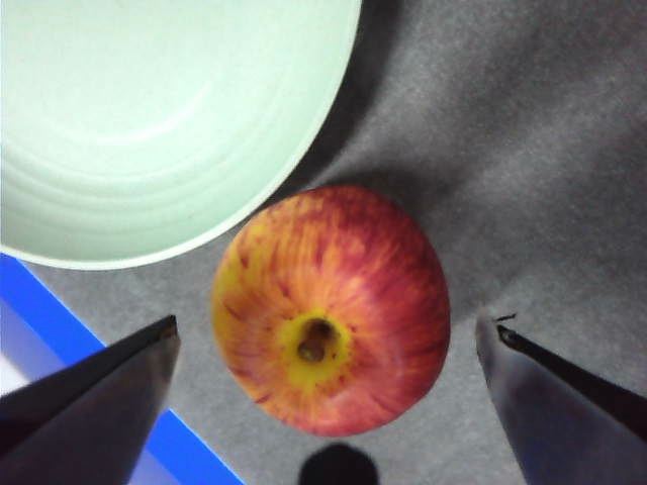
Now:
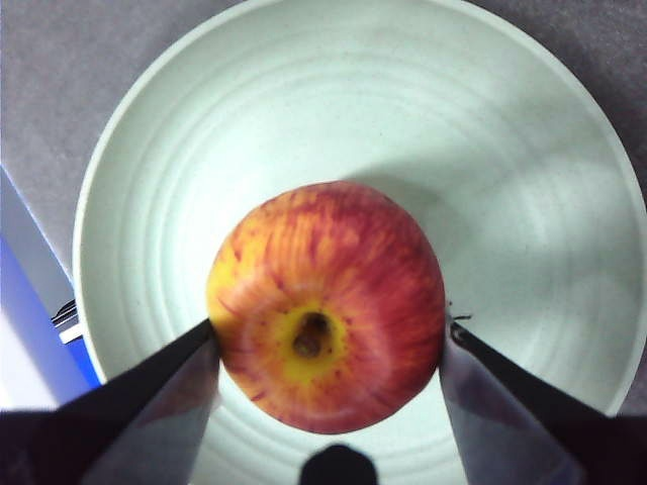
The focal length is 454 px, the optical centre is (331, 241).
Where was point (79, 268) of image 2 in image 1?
out of view
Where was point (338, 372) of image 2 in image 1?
moved
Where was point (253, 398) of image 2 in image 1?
moved
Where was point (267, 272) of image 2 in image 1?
moved
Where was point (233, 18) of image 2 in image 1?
out of view
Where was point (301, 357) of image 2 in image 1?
moved
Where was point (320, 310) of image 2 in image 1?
moved
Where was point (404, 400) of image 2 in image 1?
moved
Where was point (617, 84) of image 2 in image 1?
out of view
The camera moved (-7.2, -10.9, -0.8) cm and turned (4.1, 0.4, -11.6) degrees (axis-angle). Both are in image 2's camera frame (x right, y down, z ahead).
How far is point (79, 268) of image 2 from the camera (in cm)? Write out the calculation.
Same point in image 1: out of view, so can't triangulate
Depth by eye ≈ 17.3 cm
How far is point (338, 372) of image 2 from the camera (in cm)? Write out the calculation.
Same point in image 1: it moved, so can't triangulate
Depth by eye ≈ 11.3 cm
